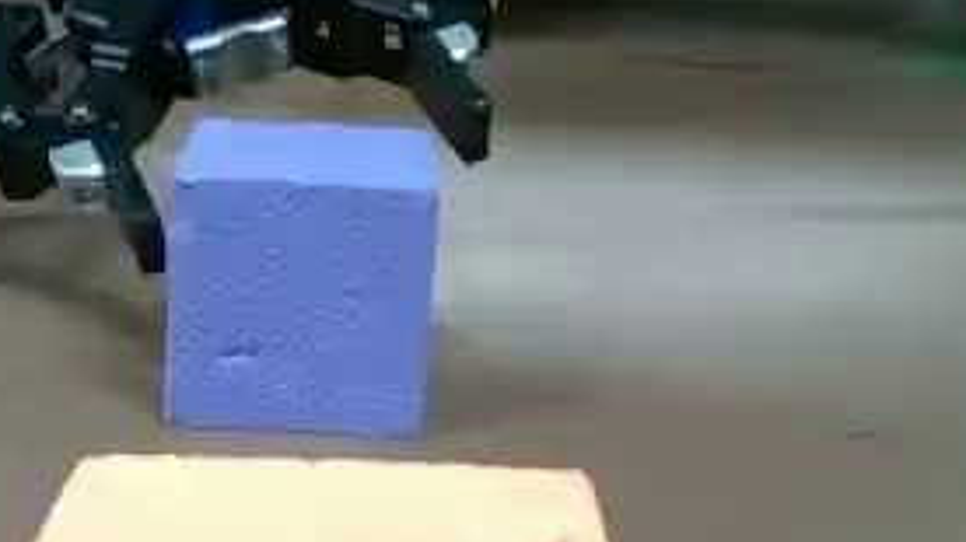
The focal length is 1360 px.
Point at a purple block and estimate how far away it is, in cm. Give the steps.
Position in the image: (302, 277)
Edge pixels: (295, 432), (307, 125)
Span in the image = √((307 − 295)² + (432 − 125)²) = 307 px
True span ≈ 7.5 cm
Depth = focal length × true span / span in the image = 1360 × 7.5 / 307 = 33.2 cm
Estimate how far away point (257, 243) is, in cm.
30.0
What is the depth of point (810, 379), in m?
0.369
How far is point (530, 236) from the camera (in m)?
0.478
